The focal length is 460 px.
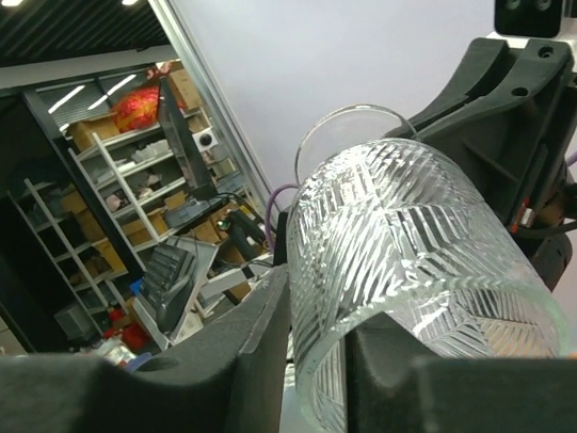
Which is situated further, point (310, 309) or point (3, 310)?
point (3, 310)

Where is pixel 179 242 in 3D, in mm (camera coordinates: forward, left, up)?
(988, 224, -55)

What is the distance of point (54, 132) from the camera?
4.38 m

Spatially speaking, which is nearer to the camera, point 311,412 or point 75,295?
point 311,412

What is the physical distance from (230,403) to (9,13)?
4105 mm

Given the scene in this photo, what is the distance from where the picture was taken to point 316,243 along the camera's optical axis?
0.419 ft

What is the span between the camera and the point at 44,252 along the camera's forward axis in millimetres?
4548

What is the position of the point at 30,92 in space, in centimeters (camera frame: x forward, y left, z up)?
(430.3, 228.1, 110.8)

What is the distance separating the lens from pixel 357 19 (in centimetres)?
71.6

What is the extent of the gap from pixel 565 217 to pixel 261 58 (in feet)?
2.08

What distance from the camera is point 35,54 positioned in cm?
416.0

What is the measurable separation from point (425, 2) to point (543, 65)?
0.50 meters

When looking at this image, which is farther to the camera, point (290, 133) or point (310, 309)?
point (290, 133)

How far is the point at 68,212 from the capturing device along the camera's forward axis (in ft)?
14.83

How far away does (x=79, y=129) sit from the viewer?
4404 mm

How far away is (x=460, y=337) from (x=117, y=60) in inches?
209.03

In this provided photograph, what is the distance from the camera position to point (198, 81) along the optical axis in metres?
0.88

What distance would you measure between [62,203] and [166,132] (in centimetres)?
401.1

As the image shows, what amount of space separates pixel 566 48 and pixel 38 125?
485.2 centimetres

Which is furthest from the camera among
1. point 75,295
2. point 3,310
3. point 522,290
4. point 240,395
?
point 75,295

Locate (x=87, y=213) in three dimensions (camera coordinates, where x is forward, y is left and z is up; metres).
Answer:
(4.505, 1.868, 0.025)

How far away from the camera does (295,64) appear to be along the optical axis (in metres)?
0.80

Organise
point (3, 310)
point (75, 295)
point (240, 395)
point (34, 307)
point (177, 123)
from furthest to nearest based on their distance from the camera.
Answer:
point (75, 295) → point (34, 307) → point (3, 310) → point (177, 123) → point (240, 395)
